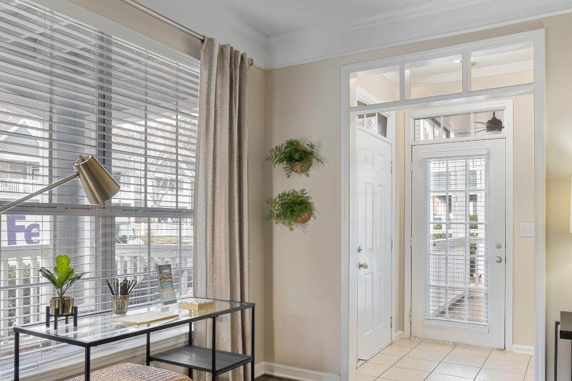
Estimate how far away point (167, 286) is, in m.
2.834
